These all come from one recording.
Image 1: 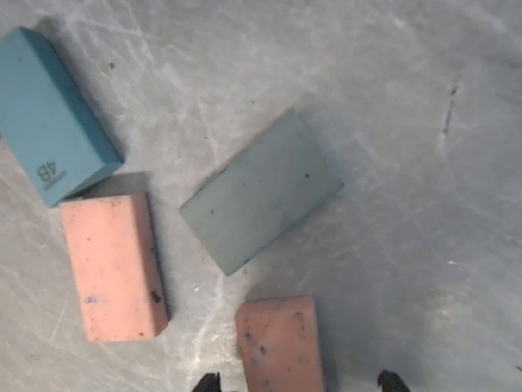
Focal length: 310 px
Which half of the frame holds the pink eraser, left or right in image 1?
left
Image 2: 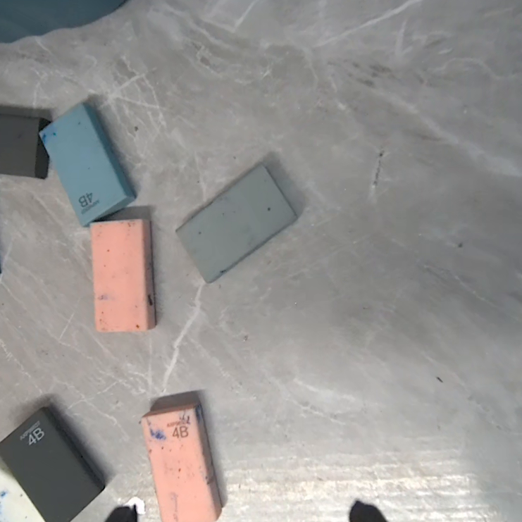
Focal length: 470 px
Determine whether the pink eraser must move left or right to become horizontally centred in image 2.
right
